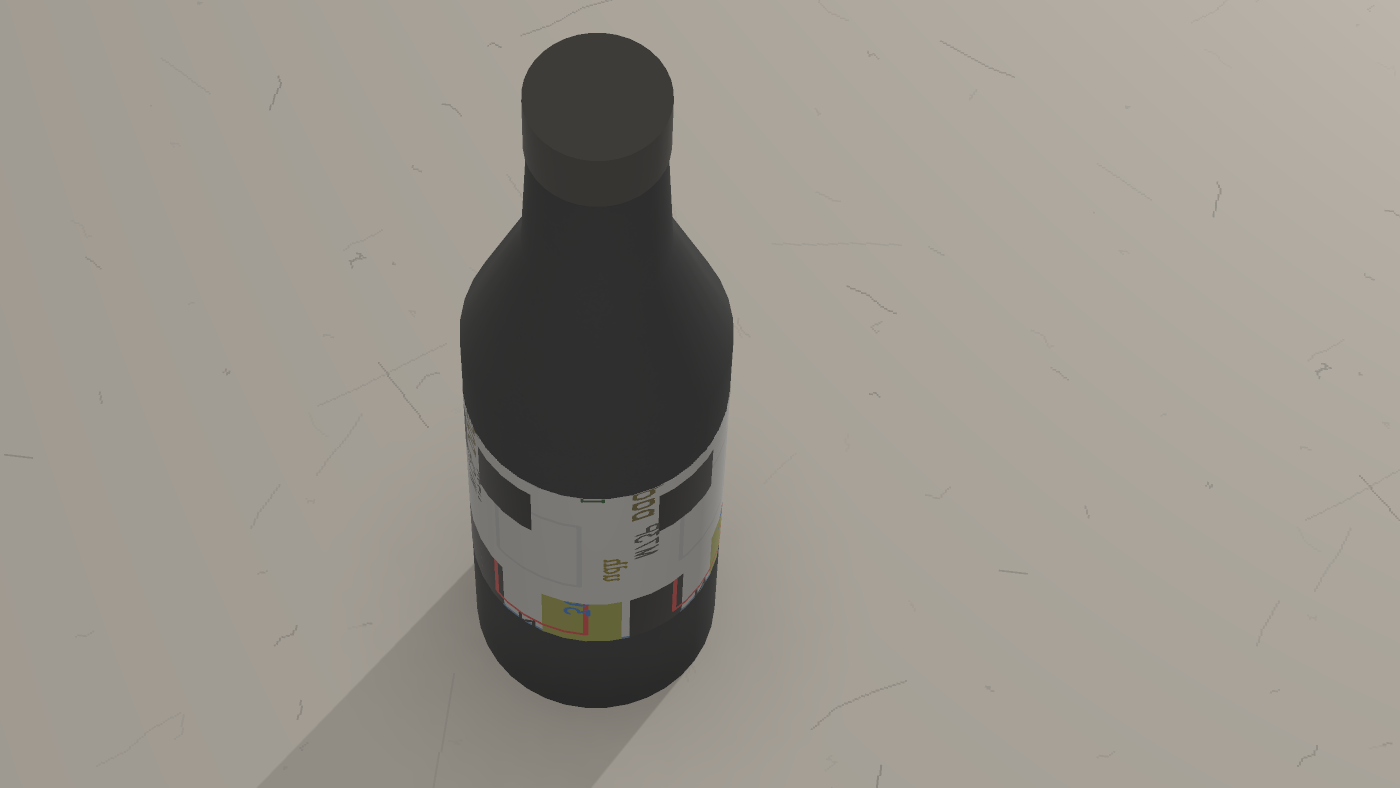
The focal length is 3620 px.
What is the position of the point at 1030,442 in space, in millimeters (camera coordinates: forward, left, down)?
(937, -86, 13)

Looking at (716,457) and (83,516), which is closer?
(716,457)

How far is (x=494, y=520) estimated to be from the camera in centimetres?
83.1

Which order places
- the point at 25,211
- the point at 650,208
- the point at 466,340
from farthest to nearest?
the point at 25,211
the point at 466,340
the point at 650,208

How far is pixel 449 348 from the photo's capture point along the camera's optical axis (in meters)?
0.95

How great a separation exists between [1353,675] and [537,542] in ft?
0.73

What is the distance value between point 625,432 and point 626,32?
0.24 m

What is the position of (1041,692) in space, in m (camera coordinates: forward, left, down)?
(0.904, -0.085, 0.075)

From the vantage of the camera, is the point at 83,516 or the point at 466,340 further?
the point at 83,516

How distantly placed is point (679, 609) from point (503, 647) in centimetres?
5.1

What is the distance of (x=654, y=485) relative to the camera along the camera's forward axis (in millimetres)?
798

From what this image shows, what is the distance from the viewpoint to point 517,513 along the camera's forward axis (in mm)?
816

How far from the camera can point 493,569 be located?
0.86 metres

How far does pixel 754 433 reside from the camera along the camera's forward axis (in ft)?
3.07

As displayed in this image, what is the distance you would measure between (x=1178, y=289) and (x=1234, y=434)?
0.04m

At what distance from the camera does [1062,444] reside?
36.90 inches

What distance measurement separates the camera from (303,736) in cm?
89.3

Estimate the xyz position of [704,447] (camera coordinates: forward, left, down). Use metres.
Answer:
(0.802, -0.001, 0.012)

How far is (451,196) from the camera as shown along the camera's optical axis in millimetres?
968

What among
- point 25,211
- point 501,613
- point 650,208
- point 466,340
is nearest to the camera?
point 650,208

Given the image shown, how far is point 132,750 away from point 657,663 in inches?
5.16

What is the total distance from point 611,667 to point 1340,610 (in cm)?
18.8

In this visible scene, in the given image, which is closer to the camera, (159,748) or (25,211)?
(159,748)
